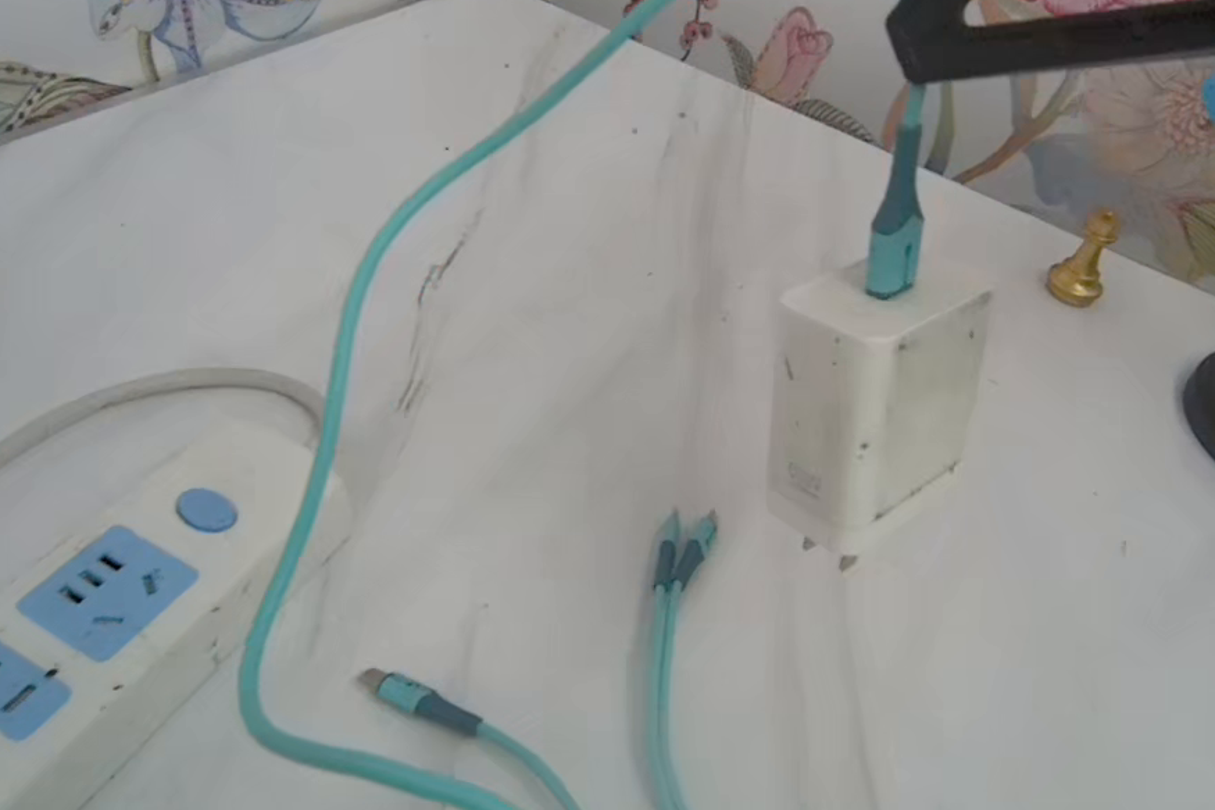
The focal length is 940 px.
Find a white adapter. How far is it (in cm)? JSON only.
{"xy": [875, 386], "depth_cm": 20.5}
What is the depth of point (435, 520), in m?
0.334
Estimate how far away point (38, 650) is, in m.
0.246
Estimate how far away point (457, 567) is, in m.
0.321
